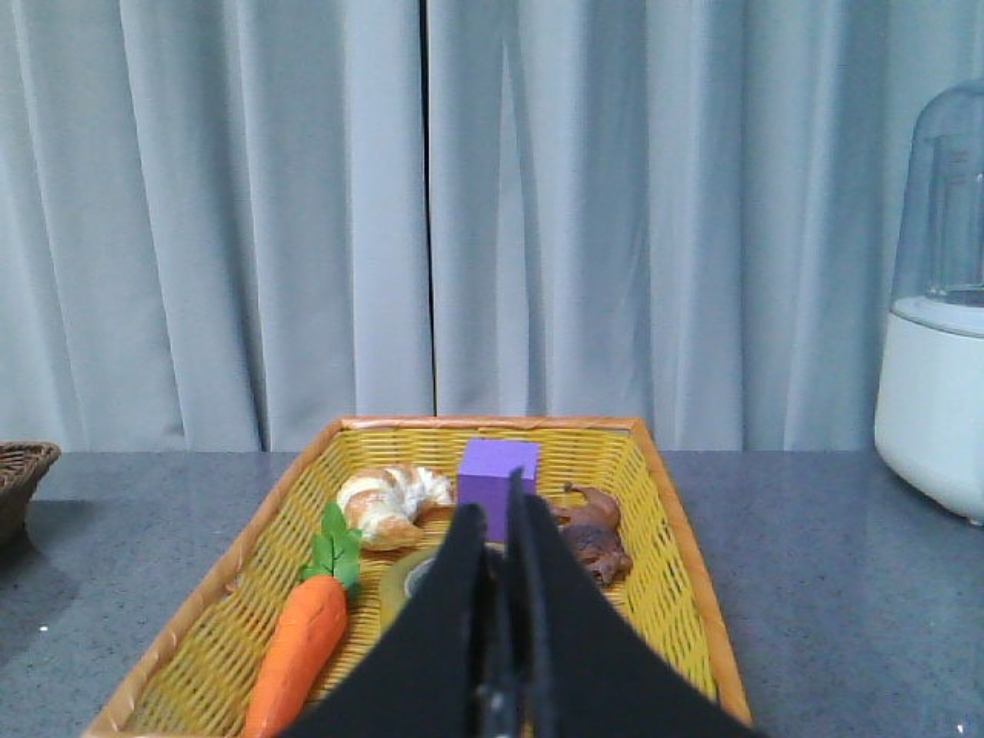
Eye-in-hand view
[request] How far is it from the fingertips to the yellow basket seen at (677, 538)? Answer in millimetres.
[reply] About 390 millimetres.
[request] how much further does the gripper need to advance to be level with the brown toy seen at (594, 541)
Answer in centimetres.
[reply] 36.3 centimetres ahead.
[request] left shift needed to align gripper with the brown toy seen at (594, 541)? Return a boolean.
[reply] false
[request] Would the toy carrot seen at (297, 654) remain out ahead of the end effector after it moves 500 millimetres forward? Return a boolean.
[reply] false
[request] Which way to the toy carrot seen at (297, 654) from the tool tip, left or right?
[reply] Easy: left.
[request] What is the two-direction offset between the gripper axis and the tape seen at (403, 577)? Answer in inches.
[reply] The alignment correction needed for the tape seen at (403, 577) in the gripper's own frame is 2.2 inches to the left and 8.6 inches down.
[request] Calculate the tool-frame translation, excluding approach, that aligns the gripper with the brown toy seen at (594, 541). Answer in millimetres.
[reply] Aligning the claw with the brown toy seen at (594, 541) in gripper coordinates takes 71 millimetres to the right and 247 millimetres down.
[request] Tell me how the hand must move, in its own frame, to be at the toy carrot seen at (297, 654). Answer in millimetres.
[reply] In the end effector's own frame, reaching the toy carrot seen at (297, 654) takes a move of 111 millimetres to the left, 239 millimetres down and 242 millimetres forward.
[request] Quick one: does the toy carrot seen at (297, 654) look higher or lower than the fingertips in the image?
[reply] In the image, the toy carrot seen at (297, 654) appears lower than the fingertips.
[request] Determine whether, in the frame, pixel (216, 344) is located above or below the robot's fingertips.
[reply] Pixel (216, 344) appears above the robot's fingertips in the frame.
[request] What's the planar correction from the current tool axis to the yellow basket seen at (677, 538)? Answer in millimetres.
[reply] Go 114 millimetres to the right and 207 millimetres down.
